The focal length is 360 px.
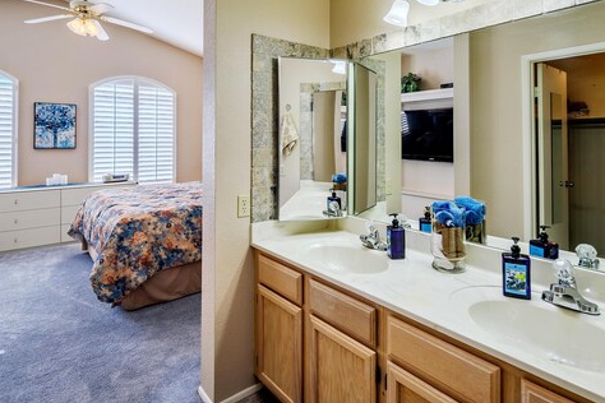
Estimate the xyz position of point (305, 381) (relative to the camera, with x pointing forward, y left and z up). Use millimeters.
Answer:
(1666, -16, -830)

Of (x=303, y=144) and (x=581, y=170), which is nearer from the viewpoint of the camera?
(x=581, y=170)

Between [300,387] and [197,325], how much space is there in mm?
1494

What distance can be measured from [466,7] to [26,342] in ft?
11.3

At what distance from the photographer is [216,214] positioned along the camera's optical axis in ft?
6.19

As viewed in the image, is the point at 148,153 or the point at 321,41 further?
the point at 148,153

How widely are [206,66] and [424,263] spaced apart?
58.7 inches

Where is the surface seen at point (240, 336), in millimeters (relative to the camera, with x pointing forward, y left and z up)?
(2026, 342, -749)

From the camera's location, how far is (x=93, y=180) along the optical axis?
19.3 feet

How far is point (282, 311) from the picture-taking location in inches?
70.6

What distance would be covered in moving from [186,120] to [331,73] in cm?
518

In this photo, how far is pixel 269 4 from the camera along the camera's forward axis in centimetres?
202

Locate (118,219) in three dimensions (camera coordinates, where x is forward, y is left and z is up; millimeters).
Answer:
(3222, 1608, -163)

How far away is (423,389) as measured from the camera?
1.12 metres

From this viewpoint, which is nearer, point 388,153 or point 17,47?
point 388,153

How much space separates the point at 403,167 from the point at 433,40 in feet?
2.07

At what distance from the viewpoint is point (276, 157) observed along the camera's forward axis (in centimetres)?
210

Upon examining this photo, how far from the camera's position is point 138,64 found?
618 centimetres

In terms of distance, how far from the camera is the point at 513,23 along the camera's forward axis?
146 cm

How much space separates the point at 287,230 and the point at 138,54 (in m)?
5.48

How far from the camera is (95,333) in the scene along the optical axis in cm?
280

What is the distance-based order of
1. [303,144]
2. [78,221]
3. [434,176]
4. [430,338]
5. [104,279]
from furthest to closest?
1. [78,221]
2. [104,279]
3. [303,144]
4. [434,176]
5. [430,338]

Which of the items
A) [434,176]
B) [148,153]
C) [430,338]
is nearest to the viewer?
[430,338]
